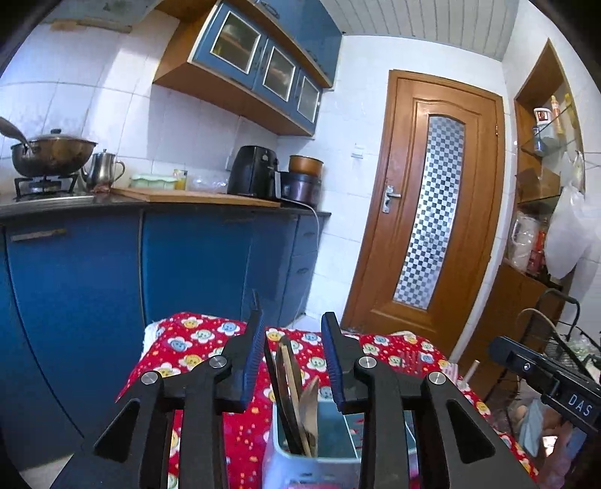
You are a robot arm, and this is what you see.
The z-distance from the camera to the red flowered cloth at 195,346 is 34 centimetres.
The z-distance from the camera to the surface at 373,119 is 131 centimetres.
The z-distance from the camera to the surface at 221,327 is 41 centimetres.
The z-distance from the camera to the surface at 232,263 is 86 centimetres.
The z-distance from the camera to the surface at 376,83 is 124 centimetres.
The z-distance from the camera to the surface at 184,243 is 63 centimetres.
